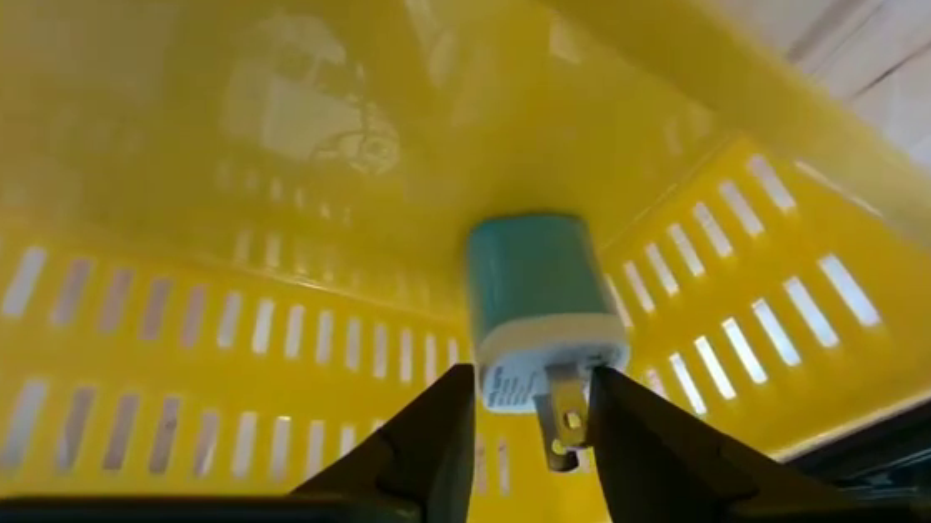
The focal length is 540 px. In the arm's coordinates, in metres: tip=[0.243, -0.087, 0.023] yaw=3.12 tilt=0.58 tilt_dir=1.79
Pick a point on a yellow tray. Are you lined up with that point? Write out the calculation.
Yellow tray: at (149, 244)
Going straight down, the gripper lands at: (536, 388)
Offset right in the image ≈ -0.077 m
Offset up in the image ≈ 0.014 m
Image right, in the arm's axes = (cos(yaw), sin(yaw)) = (cos(3.12), sin(3.12)) = (-1.000, 0.022)
Image up, in the arm's axes = (-sin(yaw), cos(yaw)) = (-0.022, -1.000)
Move = offset right · image right + offset up · image up = -0.077 · (-1.000, 0.022) + 0.014 · (-0.022, -1.000) = (0.077, -0.016) m
Goal = tip + move = (0.243, -0.087) + (0.077, -0.016) = (0.320, -0.103) m
Length of the move = √(0.077² + (-0.016)²) = 0.079 m
Lined up (within 0.02 m)? 0.079 ≥ 0.02, so no
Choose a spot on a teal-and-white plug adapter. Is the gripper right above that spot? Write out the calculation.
Teal-and-white plug adapter: at (532, 310)
Going straight down, the gripper lands at: (536, 388)
Offset right in the image ≈ 0.000 m
Offset up in the image ≈ 0.015 m
Image right, in the arm's axes = (cos(yaw), sin(yaw)) = (cos(3.12), sin(3.12)) = (-1.000, 0.022)
Image up, in the arm's axes = (-sin(yaw), cos(yaw)) = (-0.022, -1.000)
Move = offset right · image right + offset up · image up = 0.000 · (-1.000, 0.022) + 0.015 · (-0.022, -1.000) = (0.000, -0.015) m
Goal = tip + move = (0.243, -0.087) + (0.000, -0.015) = (0.243, -0.102) m
Length of the move = √(0.000² + (-0.015)²) = 0.015 m
Lined up (within 0.02 m)? 0.015 < 0.02, so yes
